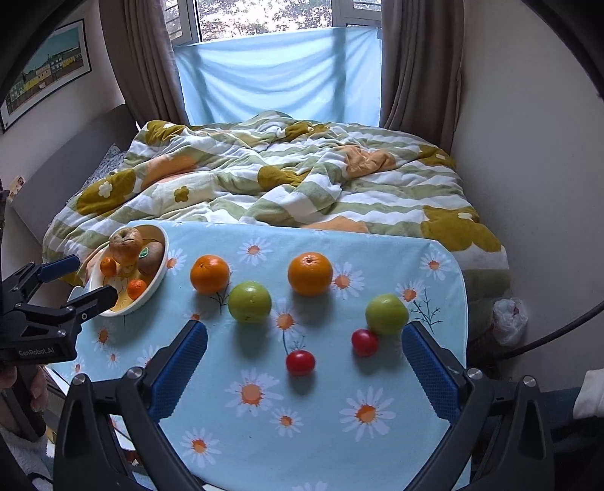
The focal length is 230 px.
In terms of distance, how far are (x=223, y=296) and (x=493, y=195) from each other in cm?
99.7

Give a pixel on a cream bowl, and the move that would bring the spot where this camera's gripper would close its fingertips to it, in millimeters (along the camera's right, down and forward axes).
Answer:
(160, 264), offset (-236, -26, 204)

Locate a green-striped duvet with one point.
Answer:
(295,181)

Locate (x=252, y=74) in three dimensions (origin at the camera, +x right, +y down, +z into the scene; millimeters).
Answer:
(-314, -1154, 1095)

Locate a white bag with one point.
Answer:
[510,320]

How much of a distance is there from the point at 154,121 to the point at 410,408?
58.10 inches

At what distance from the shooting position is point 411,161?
2.725ft

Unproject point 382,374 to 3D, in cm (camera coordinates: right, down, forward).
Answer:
(9.5, 13.8, 23.9)

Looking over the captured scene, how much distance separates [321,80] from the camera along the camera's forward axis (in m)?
1.099

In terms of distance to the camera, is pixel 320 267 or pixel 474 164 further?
pixel 474 164

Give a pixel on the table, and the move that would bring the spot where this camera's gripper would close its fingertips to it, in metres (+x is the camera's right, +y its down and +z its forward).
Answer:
(412, 393), offset (0.129, 0.124, 0.089)

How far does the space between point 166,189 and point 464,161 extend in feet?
4.467

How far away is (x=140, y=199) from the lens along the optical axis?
2.406 ft

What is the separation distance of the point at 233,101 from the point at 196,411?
1647mm

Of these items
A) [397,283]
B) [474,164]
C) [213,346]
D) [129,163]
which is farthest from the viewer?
[129,163]

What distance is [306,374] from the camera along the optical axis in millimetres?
235

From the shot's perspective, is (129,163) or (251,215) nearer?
(251,215)

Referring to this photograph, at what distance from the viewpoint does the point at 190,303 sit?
311 mm

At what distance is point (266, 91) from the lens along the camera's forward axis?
1.183 metres

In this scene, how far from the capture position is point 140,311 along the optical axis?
304 mm

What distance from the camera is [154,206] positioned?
2.418 feet
